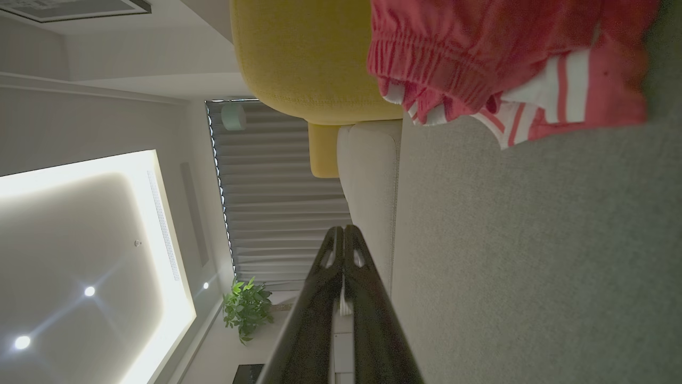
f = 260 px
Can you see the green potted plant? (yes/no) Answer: yes
